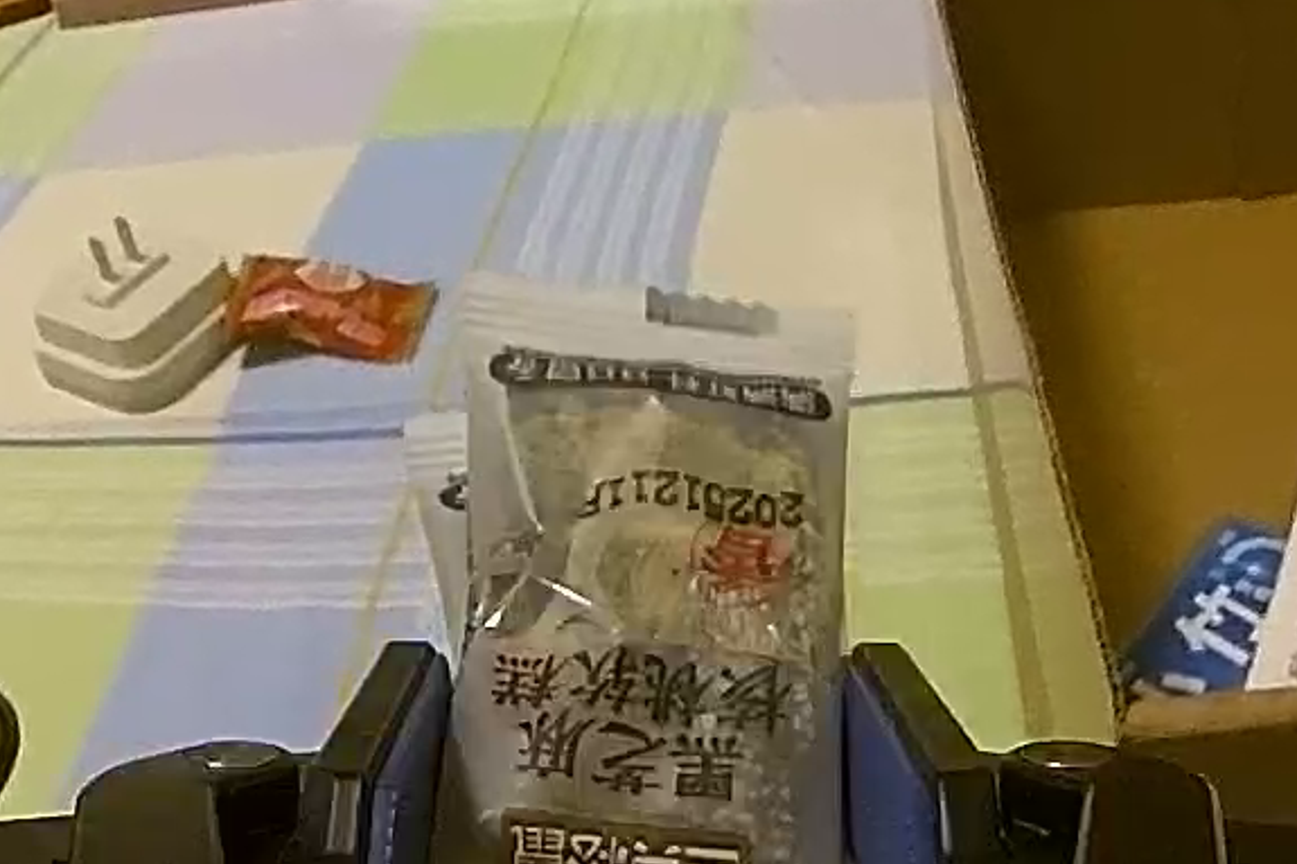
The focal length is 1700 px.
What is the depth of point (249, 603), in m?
0.463
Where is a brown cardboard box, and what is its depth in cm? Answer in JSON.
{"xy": [1203, 188], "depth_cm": 54.0}
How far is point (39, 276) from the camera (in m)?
0.628
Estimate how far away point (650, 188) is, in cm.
61.0
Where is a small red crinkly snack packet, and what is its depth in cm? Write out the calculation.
Pixel: (287, 298)
Edges: (234, 296), (424, 321)
Span in pixels = sqrt((424 - 234)**2 + (321 - 296)**2) = 192 px
True span ~ 6.5 cm
Distance = focal length * true span / span in pixels = 1700 * 6.5 / 192 = 57.6 cm
